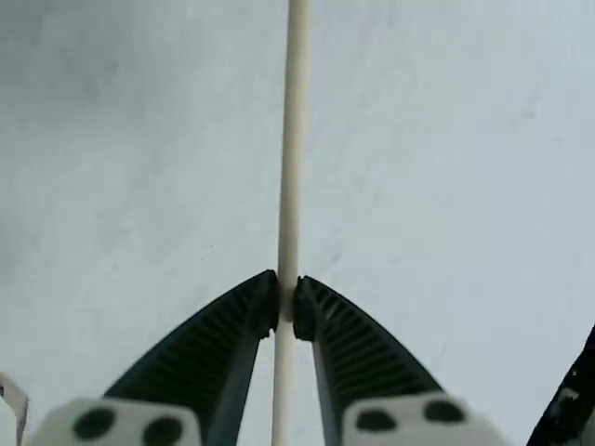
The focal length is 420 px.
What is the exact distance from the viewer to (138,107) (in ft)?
0.627

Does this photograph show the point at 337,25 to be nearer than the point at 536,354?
Yes

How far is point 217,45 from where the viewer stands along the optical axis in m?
0.201

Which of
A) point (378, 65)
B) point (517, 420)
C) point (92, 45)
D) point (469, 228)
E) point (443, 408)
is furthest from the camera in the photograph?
point (517, 420)

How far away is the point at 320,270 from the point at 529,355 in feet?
1.144

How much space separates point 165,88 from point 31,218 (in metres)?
0.083

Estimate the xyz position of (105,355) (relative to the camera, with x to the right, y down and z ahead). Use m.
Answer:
(-0.101, 0.075, 0.229)

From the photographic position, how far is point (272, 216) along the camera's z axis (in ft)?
0.830

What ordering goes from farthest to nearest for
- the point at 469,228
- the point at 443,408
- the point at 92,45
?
1. the point at 469,228
2. the point at 92,45
3. the point at 443,408

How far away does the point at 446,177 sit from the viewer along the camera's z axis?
328 mm

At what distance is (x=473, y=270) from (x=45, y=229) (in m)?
0.329

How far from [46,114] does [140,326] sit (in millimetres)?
118

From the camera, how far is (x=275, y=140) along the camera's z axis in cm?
23.7

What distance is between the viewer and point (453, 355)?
15.02 inches

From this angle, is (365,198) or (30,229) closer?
(30,229)

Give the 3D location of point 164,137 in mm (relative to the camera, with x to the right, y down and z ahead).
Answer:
(-61, -38, 203)

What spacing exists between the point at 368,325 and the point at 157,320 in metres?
0.163

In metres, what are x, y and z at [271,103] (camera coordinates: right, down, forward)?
(-0.011, -0.061, 0.229)

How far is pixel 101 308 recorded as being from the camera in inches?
8.63

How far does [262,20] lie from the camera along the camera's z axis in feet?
0.685

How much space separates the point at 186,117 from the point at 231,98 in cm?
2.5

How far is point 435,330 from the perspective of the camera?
35.6 cm
